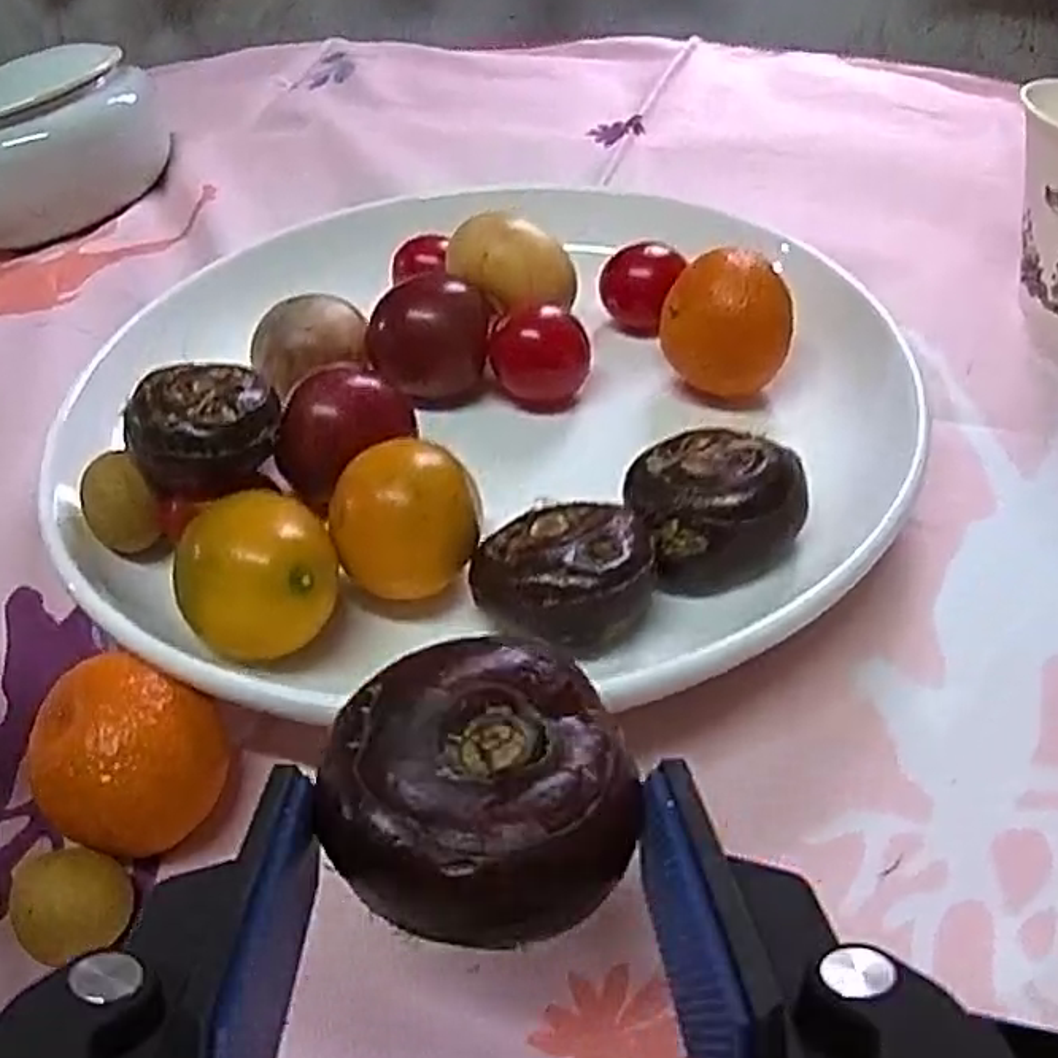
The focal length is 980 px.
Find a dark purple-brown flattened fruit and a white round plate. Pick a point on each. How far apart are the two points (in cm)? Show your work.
Dark purple-brown flattened fruit: pixel (477, 807), depth ≈ 11.2 cm
White round plate: pixel (863, 396), depth ≈ 26.9 cm
Gap in the image plane ≈ 13.4 cm
Depth gap = 26.9 − 11.2 = 15.7 cm
Total distance = √(gap in the image plane² + depth gap²) = √(13.4² + 15.7²) = 20.6 cm
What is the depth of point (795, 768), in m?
0.208
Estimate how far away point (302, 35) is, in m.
1.060
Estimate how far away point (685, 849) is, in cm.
10.0
